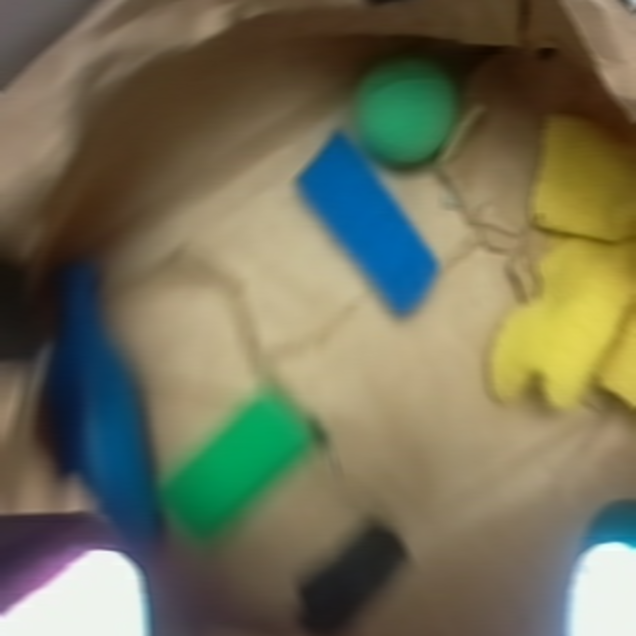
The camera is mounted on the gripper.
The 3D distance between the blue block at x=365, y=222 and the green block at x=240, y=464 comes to 10.5 centimetres.
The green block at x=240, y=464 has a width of 2.9 centimetres.
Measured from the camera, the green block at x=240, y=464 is 22.3 centimetres away.
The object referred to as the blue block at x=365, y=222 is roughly 6.8 centimetres long.
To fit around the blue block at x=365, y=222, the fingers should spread 2.7 centimetres.
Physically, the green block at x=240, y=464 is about 6.7 centimetres in length.
